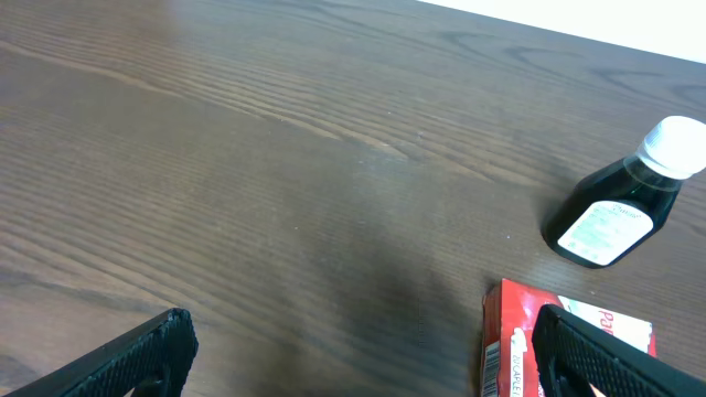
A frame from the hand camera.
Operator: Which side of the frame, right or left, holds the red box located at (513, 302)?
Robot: Right.
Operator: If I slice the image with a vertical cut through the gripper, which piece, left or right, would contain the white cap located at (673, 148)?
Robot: Right.
